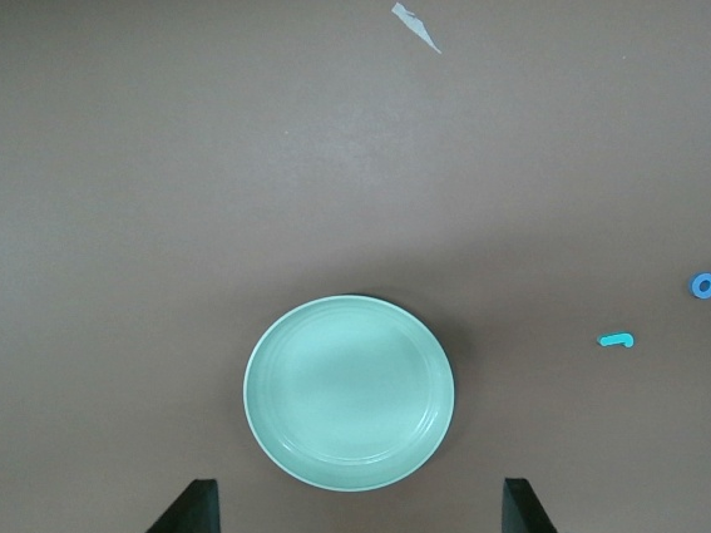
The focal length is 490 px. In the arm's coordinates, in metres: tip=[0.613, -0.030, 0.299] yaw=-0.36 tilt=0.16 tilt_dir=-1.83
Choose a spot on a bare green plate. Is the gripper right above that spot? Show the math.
Bare green plate: at (349, 391)
Where the gripper would land: (376, 293)
Offset right in the picture ≈ -0.029 m
Offset up in the picture ≈ -0.096 m
Picture right, in the arm's axes = (cos(yaw), sin(yaw)) = (cos(-0.36), sin(-0.36)) = (0.936, -0.352)
Picture up, in the arm's axes = (-sin(yaw), cos(yaw)) = (0.352, 0.936)
Move = offset right × picture right + offset up × picture up = -0.029 × (0.936, -0.352) + (-0.096) × (0.352, 0.936) = (-0.061, -0.080) m
Target = tip + move = (0.613, -0.030) + (-0.061, -0.080) = (0.552, -0.110) m
Distance to move = √((-0.061)² + (-0.080)²) = 0.101 m
Lined up (within 0.02 m)? 0.101 ≥ 0.02, so no
